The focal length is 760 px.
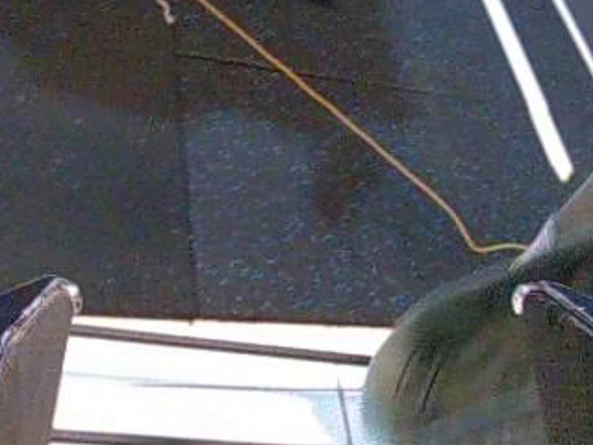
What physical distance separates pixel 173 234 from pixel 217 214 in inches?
2.52

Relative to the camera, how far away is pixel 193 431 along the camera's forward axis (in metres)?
0.761

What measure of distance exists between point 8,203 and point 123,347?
0.208 m

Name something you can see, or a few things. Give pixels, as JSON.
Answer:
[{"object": "yellow cable", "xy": [299, 78]}]

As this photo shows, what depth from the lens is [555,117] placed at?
1.248 meters

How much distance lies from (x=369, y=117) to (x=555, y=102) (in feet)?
1.253

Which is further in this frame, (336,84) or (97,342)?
(336,84)

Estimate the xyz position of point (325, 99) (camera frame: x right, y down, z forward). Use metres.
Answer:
(0.040, -0.180, 1.080)

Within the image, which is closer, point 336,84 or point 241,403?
point 241,403

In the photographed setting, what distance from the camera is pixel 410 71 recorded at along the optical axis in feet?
3.877

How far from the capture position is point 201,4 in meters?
1.115

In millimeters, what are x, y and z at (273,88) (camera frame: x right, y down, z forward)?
(-34, -192, 1054)

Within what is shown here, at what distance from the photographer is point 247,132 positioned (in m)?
0.985

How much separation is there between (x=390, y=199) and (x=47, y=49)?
49.3cm

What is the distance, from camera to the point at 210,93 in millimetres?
1004

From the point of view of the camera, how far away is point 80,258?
0.804m

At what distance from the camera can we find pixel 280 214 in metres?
0.926
